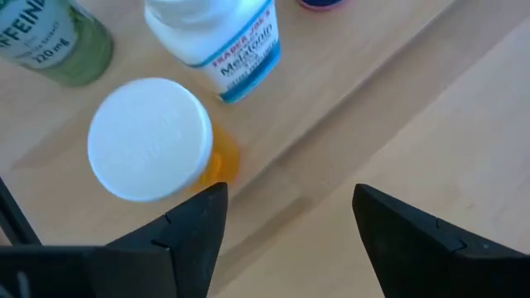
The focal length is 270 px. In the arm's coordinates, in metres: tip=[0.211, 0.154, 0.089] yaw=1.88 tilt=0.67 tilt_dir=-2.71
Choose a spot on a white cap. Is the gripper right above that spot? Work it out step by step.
White cap: pixel (153, 141)
Going straight down, the gripper lands at: (293, 215)
Offset right in the image ≈ -0.046 m
Offset up in the image ≈ 0.017 m
Image right, in the arm's axes = (cos(yaw), sin(yaw)) = (cos(1.88), sin(1.88)) = (-0.304, 0.953)
Image up, in the arm's axes = (-sin(yaw), cos(yaw)) = (-0.953, -0.304)
Move = offset right × image right + offset up × image up = -0.046 × (-0.304, 0.953) + 0.017 × (-0.953, -0.304) = (-0.002, -0.049) m
Goal = tip + move = (0.211, 0.154) + (-0.002, -0.049) = (0.209, 0.105) m
Length of the move = √((-0.002)² + (-0.049)²) = 0.049 m
Lined up (within 0.02 m)? 0.049 ≥ 0.02, so no
